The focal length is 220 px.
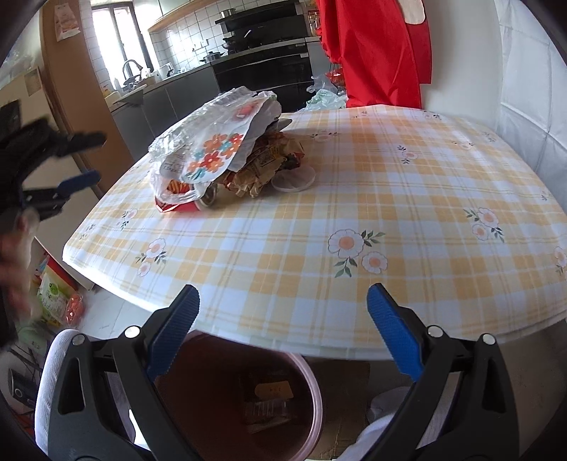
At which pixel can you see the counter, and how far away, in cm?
(355, 220), 24.8 cm

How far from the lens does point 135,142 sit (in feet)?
4.059

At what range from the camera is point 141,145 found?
1301 mm

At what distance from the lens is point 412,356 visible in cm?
5.9

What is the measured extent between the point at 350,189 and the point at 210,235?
0.199 m

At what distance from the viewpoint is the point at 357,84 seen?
1.598 ft

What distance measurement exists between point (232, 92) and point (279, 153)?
0.130m

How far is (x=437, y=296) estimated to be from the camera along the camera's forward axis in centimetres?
16.0

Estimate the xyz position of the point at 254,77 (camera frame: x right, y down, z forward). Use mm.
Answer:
(-274, -1377, 1655)

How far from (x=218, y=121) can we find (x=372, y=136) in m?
0.301

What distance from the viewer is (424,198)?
247mm

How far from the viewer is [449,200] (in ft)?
0.770

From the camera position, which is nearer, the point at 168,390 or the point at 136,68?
the point at 168,390

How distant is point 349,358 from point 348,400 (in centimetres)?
42.0

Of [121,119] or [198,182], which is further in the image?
[121,119]

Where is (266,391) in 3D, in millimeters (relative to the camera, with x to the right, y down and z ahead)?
(-37, 346, 364)

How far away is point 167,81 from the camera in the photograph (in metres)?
1.423

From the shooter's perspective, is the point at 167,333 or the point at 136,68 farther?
the point at 136,68
